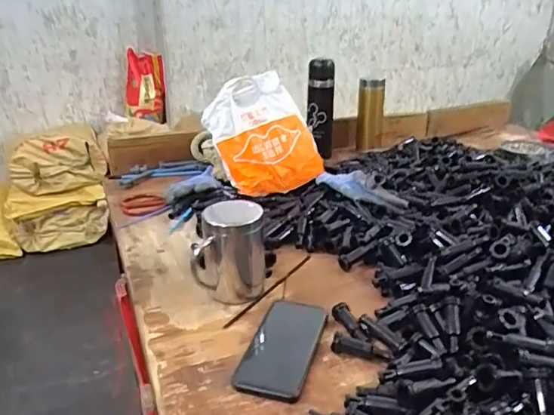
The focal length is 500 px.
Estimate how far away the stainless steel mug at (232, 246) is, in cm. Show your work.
Endpoints: (229, 200), (229, 304)
True size ~ 14.1 cm
Apparent size = 304 - 200 = 104 px
Distance from the camera = focal length * true size / apparent size = 500 * 14.1 / 104 = 67.8 cm
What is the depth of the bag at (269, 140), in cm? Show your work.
Endpoints: (231, 78), (286, 192)
True size ~ 25.1 cm
Apparent size = sqrt((286 - 231)**2 + (192 - 78)**2) = 127 px
Distance from the camera = focal length * true size / apparent size = 500 * 25.1 / 127 = 98.8 cm
